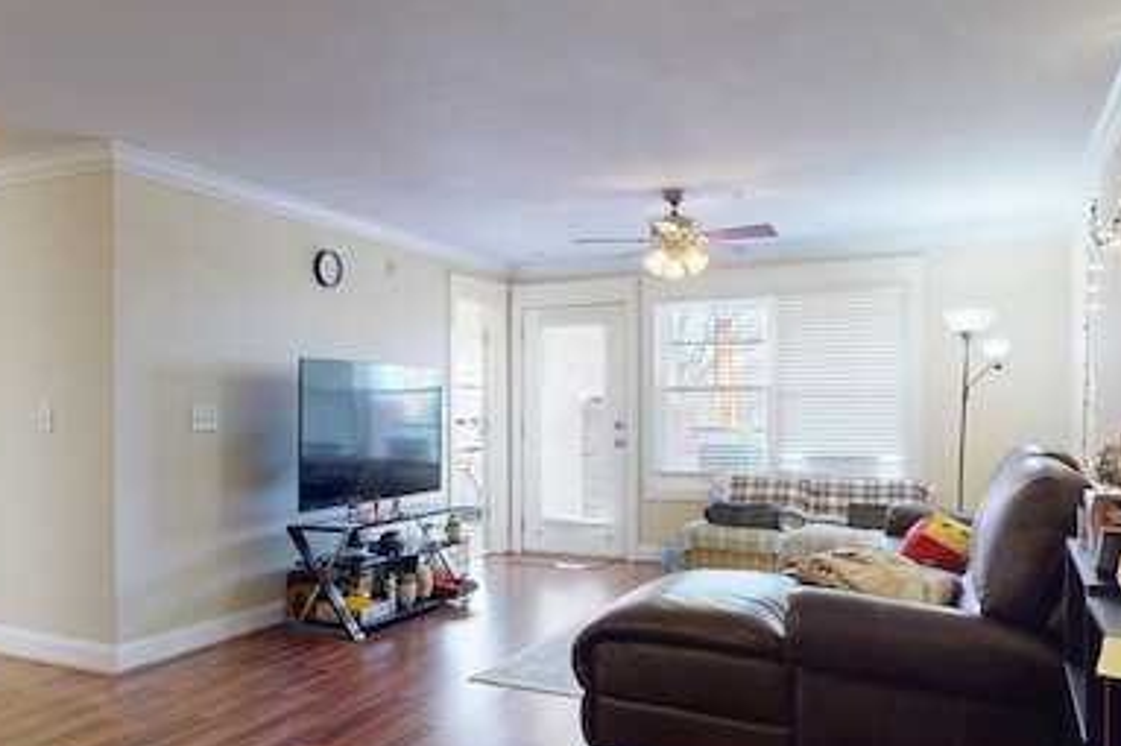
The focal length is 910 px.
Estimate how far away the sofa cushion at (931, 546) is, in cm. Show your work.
Opposite edges: (902, 537), (968, 554)
Physical size ≈ 30.5 cm
Apparent size = √((968 − 902)² + (554 − 537)²) = 68 px
Distance = focal length × physical size / apparent size = 910 × 30.5 / 68 = 408.2 cm
